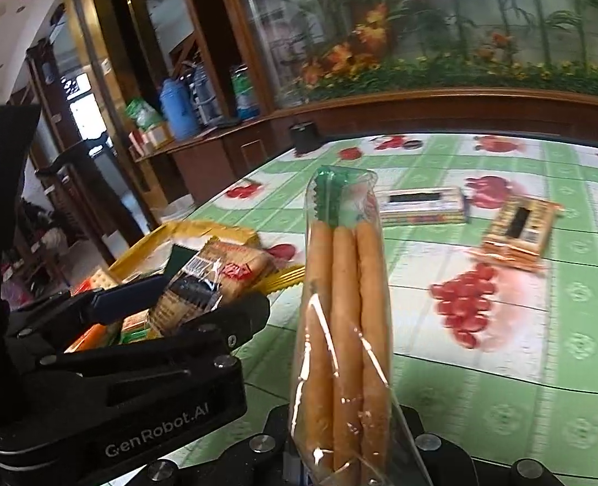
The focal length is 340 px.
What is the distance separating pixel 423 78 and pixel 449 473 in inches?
53.38

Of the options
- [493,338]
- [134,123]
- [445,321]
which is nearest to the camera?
[493,338]

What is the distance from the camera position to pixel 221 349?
0.107m

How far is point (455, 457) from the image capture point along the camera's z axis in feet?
0.200

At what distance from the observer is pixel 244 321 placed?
137 mm

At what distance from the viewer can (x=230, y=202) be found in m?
0.566

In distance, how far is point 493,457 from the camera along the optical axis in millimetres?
132

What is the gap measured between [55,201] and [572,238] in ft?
16.171

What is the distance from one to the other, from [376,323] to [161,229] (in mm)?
428

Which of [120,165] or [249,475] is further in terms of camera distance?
[120,165]

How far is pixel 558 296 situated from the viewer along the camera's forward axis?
0.669ft

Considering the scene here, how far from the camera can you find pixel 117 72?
5.756 feet

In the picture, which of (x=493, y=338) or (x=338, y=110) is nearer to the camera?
(x=493, y=338)

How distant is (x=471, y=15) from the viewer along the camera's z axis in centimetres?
91.3

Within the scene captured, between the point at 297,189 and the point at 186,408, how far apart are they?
0.465 metres

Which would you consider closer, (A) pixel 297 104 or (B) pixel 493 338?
(B) pixel 493 338

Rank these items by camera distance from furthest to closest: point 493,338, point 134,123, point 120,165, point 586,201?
point 134,123
point 120,165
point 586,201
point 493,338

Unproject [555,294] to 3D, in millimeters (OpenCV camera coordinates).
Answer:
(199, 34, 207)

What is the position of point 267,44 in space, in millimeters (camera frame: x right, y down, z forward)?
(-169, -929, 1385)

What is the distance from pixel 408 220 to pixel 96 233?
0.938m

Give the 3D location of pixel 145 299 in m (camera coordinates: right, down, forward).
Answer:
(-0.093, 0.031, 0.186)

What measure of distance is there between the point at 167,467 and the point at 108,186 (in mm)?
1200

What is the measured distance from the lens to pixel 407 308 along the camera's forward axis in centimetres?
24.9
